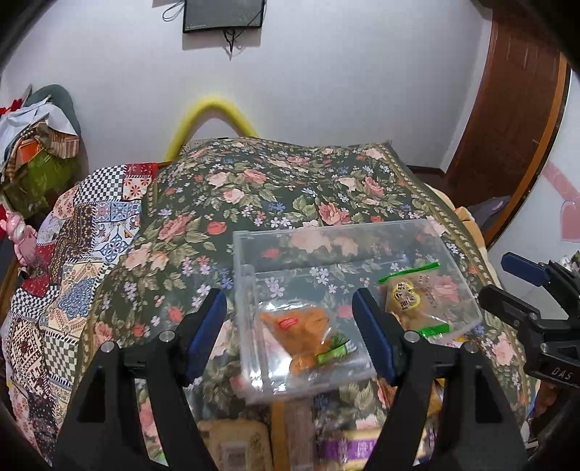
Is the point at (362, 403) less than 40 cm away from where the picture was taken?
Answer:
Yes.
What's the distance from my viewpoint to the point at (378, 129)? Give it in cm.
Answer:
143.1
What's the depth to the point at (443, 83)? Give it in cm.
Answer:
116.5
What is the depth value of the point at (342, 115)? Give it in cm.
Answer:
129.5
Looking at this photo, what's the depth of the point at (296, 174)? Give it in cm.
Answer:
47.8
Which has the larger distance to the camera, the point at (206, 316) or the point at (417, 310)?
Answer:
point at (417, 310)
